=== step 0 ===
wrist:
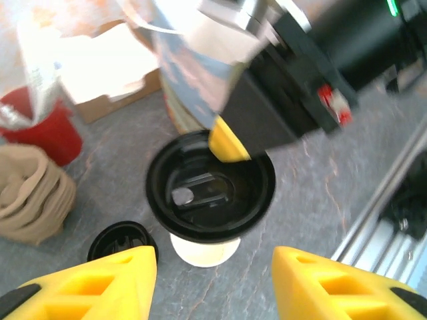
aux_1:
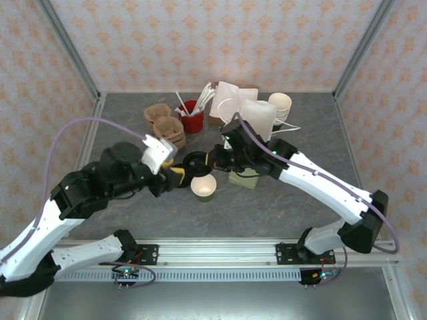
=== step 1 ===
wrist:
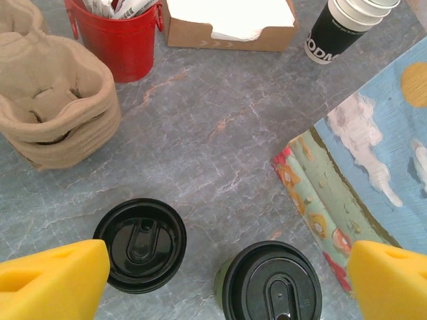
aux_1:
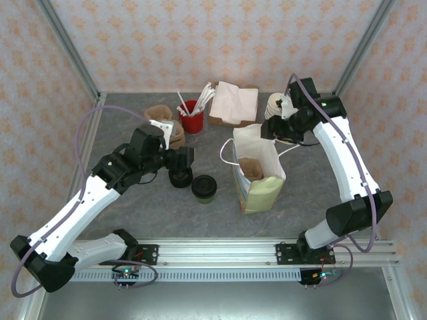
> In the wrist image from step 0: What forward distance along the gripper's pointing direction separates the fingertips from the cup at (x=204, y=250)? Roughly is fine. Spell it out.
sixteen centimetres
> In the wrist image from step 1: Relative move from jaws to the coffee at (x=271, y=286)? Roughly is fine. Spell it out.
right by four centimetres / down by thirteen centimetres / forward by nine centimetres
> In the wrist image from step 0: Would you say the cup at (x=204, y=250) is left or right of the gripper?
left
